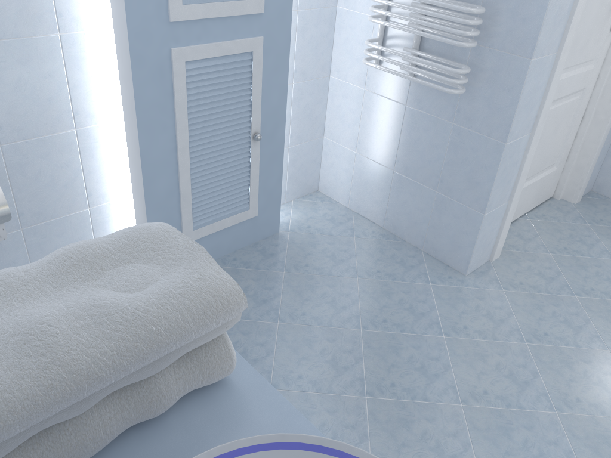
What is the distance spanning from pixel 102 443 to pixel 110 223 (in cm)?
175

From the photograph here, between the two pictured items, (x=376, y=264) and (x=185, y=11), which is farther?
(x=376, y=264)

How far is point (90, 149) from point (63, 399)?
5.46ft

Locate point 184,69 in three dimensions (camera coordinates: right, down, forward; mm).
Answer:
(-427, -564, 1871)

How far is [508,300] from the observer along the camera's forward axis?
2340 millimetres

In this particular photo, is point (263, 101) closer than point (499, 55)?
No

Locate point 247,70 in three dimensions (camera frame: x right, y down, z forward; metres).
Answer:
(-0.23, -0.62, 2.07)

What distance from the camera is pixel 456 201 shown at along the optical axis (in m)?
2.38

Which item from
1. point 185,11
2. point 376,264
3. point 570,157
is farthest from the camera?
point 570,157

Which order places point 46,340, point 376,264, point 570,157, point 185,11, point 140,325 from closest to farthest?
point 46,340 → point 140,325 → point 185,11 → point 376,264 → point 570,157

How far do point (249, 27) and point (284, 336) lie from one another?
118 cm

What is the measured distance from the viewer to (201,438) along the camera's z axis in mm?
613

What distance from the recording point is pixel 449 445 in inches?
66.8

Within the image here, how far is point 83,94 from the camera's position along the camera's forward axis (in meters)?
1.87

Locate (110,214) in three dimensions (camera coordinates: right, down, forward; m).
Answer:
(-0.80, -0.06, 2.17)

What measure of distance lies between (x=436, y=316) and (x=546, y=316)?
49 cm

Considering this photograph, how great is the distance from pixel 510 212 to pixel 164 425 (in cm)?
216

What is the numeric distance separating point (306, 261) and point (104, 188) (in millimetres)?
942

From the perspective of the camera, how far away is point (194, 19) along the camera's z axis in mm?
1810

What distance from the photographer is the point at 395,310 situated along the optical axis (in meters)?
2.23

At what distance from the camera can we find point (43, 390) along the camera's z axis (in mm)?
487

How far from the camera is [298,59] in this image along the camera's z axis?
2500 mm

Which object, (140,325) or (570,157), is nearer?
(140,325)
